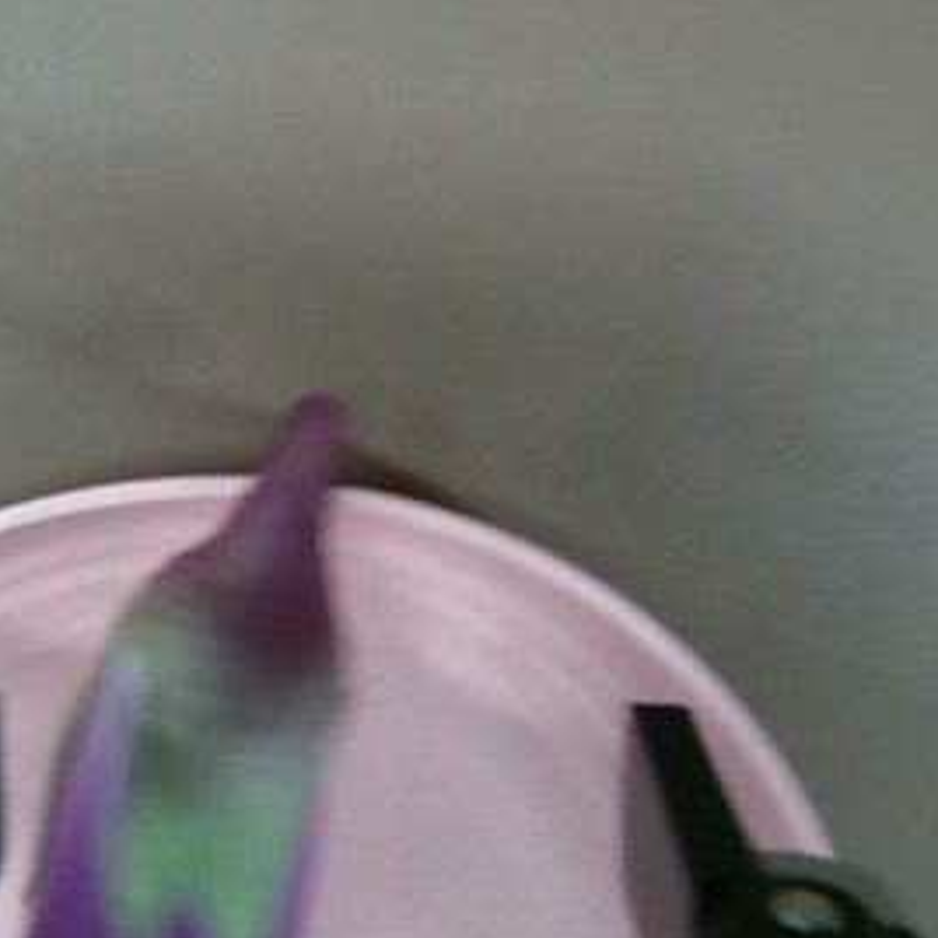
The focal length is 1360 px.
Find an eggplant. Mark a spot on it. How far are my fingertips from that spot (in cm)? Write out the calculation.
Where the fingertips would meet: pixel (311, 804), depth ≈ 16.4 cm
Eggplant: pixel (194, 820), depth ≈ 16.3 cm
Ahead = object depth − fingertip depth = 16.3 − 16.4 = -0.1 cm
Right of the fingertips ≈ -1.4 cm
Down from the fingertips ≈ 0.2 cm
Distance = √(ahead² + right² + down²) = √((-0.1)² + (-1.4)² + 0.2²) = 1.4 cm
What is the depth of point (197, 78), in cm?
20.8
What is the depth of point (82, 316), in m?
0.209
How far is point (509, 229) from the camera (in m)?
0.215
